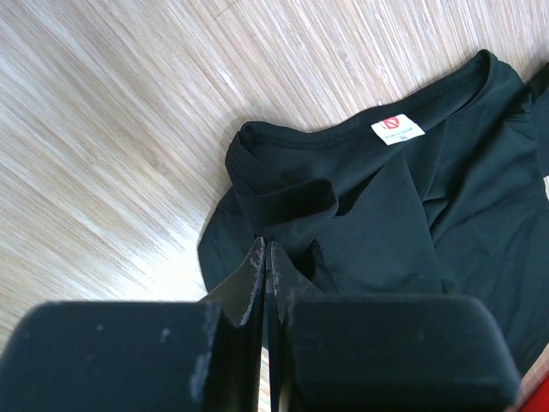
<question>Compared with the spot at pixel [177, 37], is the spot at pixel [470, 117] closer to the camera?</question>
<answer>No.</answer>
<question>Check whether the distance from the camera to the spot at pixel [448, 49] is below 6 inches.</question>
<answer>No.</answer>
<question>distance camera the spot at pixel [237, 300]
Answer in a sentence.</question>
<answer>The distance between the lens and the spot at pixel [237, 300] is 3.3 inches.</answer>
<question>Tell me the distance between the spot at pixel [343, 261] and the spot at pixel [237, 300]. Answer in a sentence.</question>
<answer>The real-world distance between the spot at pixel [343, 261] and the spot at pixel [237, 300] is approximately 7.7 inches.</answer>
